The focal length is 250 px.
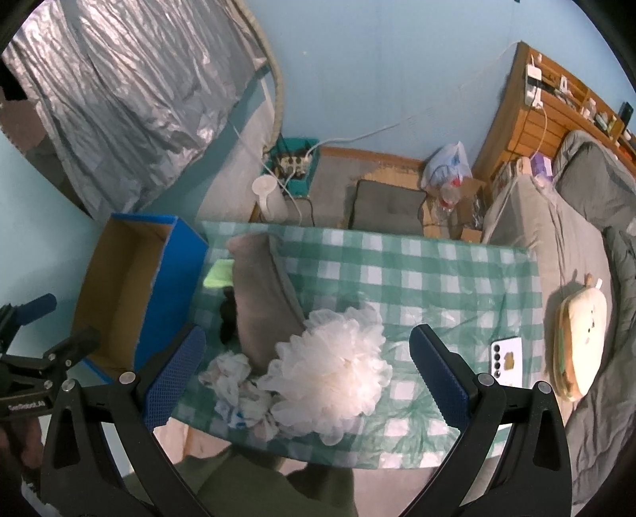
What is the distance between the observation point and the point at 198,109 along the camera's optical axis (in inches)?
22.24

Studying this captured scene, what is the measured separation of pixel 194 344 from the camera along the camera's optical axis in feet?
0.310

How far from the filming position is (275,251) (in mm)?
362

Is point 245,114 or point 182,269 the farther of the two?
point 245,114

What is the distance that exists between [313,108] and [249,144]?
0.392 m

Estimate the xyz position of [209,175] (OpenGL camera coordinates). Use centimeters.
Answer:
(-39.0, 32.2, -87.5)

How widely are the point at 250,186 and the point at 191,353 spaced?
3.976 feet

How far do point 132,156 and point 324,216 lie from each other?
96.3cm

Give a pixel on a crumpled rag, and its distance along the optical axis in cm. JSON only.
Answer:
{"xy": [235, 382], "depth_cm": 27.2}

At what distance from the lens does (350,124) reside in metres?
1.169

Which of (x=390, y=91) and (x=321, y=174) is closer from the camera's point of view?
(x=390, y=91)

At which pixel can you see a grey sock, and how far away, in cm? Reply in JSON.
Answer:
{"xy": [258, 294], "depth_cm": 33.3}

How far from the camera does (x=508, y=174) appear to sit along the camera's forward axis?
754 millimetres

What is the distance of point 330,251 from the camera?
411 millimetres

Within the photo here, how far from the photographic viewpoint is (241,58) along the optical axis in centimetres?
72.7

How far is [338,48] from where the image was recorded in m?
0.767

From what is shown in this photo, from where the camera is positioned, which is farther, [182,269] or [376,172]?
[376,172]

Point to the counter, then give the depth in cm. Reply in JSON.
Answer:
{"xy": [437, 271], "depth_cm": 36.8}

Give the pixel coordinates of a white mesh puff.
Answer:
(330, 370)

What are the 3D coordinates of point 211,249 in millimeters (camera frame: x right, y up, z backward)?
(-187, 16, -447)

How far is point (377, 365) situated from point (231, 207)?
3.283 feet
